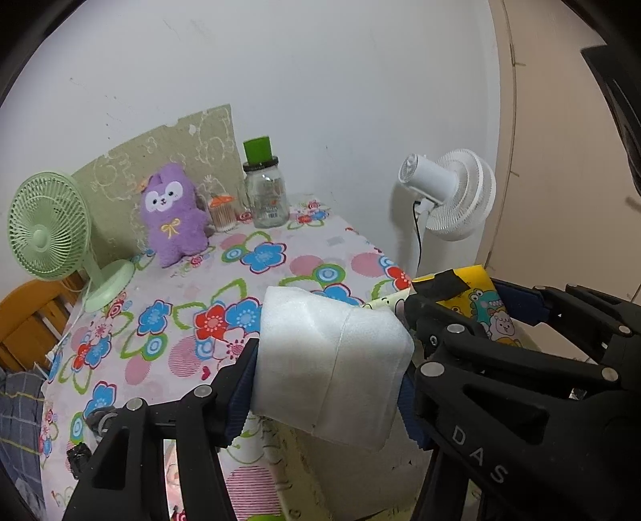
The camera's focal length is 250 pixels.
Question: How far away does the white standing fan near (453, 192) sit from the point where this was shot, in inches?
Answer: Maybe 23.1 inches.

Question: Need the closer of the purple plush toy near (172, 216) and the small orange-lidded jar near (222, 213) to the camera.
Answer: The purple plush toy, I think.

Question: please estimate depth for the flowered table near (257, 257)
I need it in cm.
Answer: About 42.6 centimetres from the camera.

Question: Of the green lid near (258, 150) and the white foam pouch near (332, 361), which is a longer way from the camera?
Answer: The farther one is the green lid.

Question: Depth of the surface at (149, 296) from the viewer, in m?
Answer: Looks like 0.377 metres.

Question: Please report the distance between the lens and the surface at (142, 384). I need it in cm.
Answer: About 23.8 centimetres.

